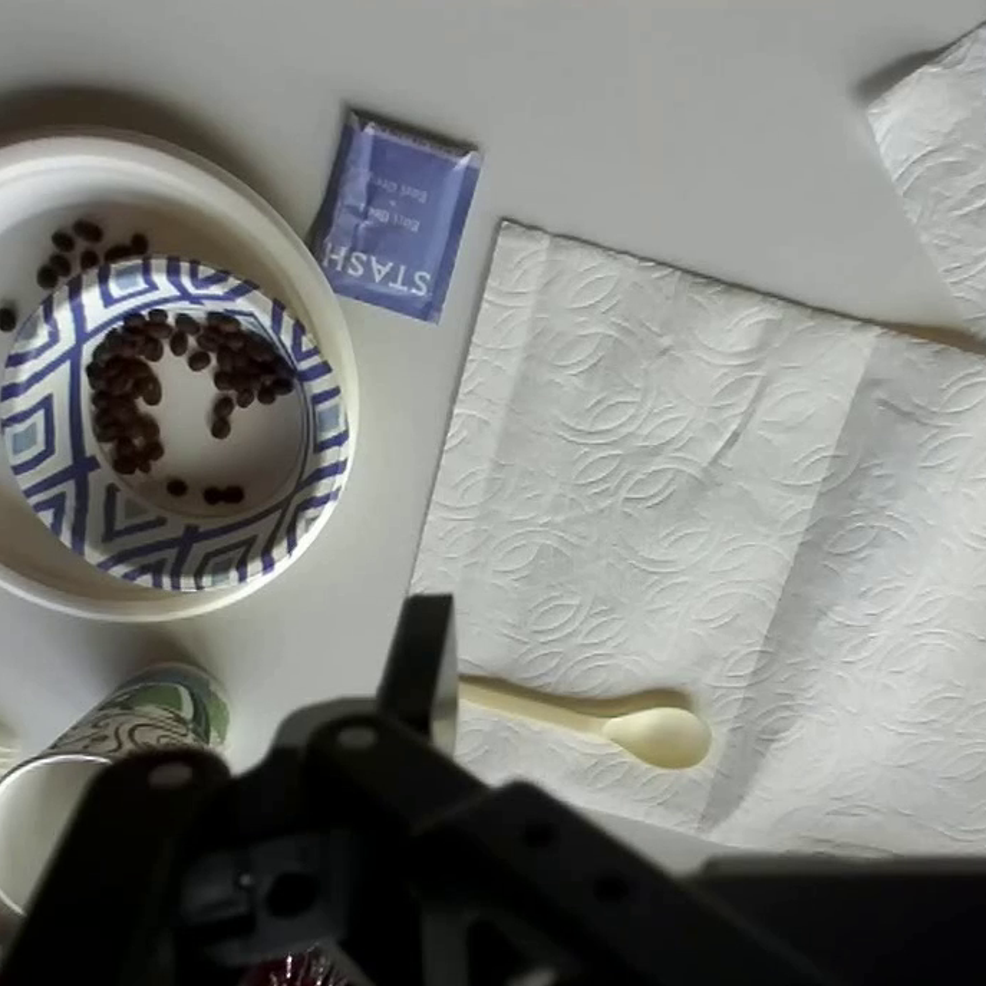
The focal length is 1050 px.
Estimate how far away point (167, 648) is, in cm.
53.4
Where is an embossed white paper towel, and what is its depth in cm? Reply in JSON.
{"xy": [769, 497], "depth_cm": 50.4}
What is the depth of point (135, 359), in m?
0.48
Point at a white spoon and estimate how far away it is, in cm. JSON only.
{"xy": [648, 722], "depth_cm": 53.7}
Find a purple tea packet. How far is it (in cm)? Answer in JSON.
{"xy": [405, 174], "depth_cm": 46.2}
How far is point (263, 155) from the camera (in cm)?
46.4
